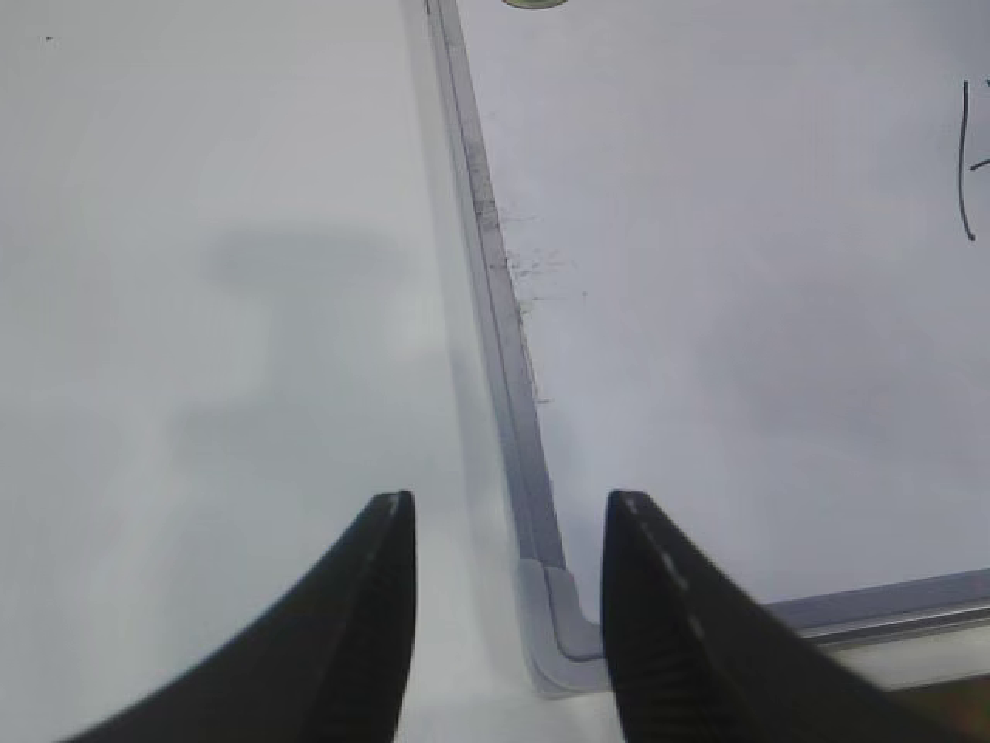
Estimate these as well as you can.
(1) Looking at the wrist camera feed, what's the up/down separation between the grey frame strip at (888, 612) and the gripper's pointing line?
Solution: Down by 4.5 inches
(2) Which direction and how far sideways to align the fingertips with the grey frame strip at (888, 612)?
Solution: Right by 5.5 inches
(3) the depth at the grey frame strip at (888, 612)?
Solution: 11.0 inches
